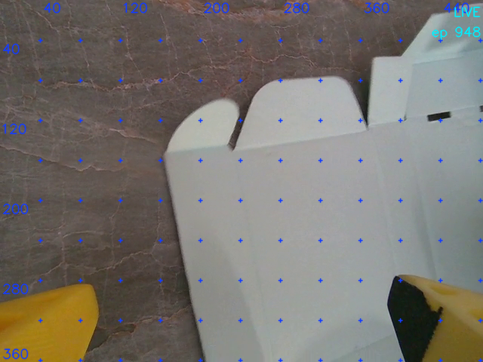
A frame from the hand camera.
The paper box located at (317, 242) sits 10.8 centimeters from the gripper's fingertips.
